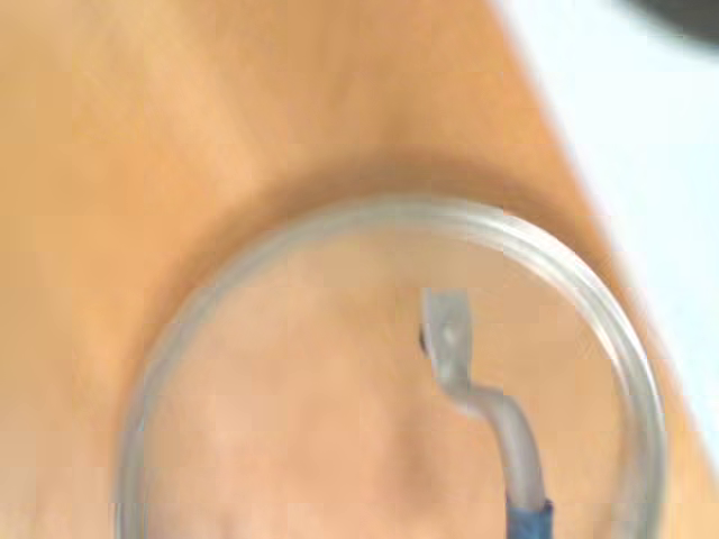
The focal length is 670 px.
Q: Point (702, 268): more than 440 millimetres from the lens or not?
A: no
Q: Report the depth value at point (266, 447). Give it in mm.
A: 216
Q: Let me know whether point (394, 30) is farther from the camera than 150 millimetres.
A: yes
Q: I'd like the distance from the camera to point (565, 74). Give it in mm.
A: 253
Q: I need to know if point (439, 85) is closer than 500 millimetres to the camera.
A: yes
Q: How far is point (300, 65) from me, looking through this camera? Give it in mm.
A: 222
